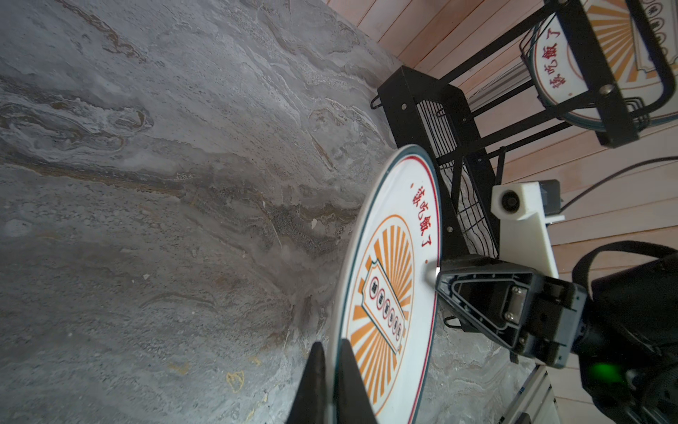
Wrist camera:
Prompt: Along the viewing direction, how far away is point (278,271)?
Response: 23.7cm.

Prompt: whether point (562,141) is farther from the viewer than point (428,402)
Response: Yes.

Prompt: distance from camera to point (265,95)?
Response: 28.2cm.

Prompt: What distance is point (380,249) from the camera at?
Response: 13.8cm.

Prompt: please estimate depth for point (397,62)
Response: 53.0cm.

